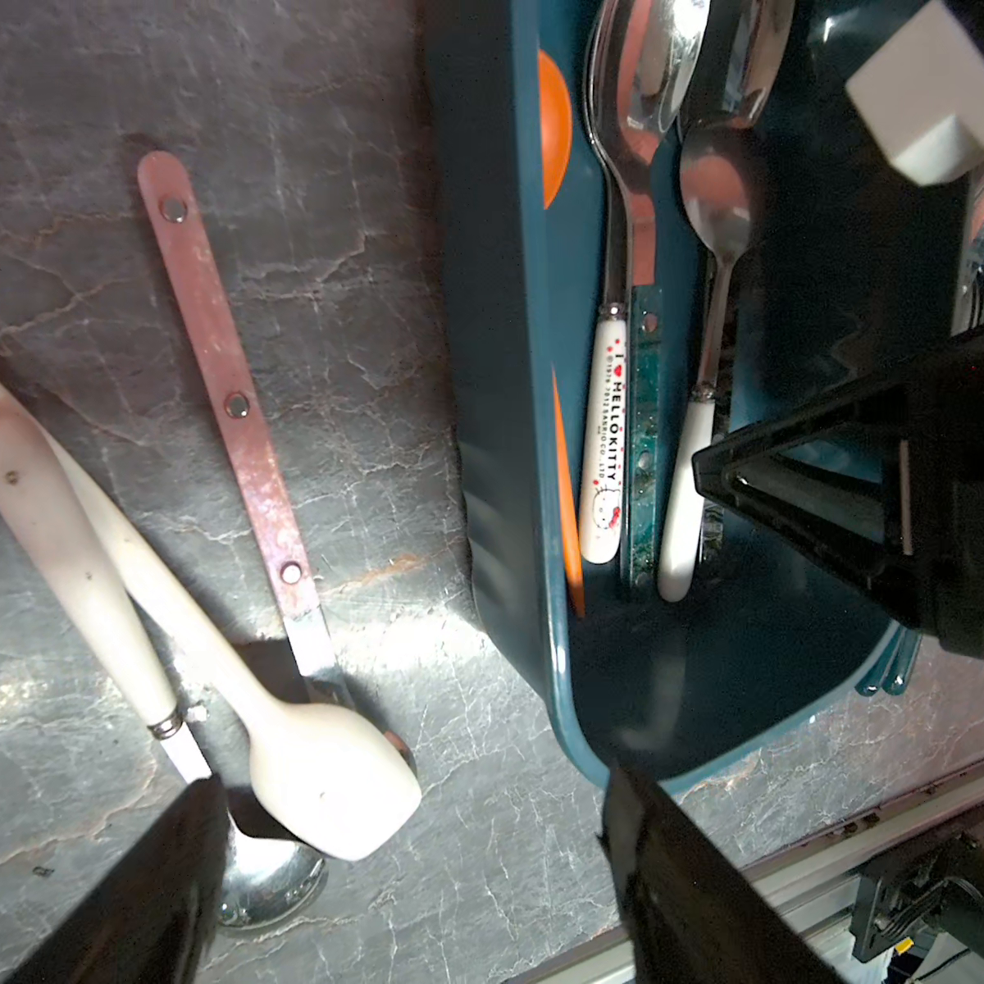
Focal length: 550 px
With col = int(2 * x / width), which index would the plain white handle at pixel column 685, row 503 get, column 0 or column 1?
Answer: Column 1
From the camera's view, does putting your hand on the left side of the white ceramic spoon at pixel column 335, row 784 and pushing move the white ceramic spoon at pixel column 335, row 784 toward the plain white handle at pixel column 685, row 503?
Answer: Yes
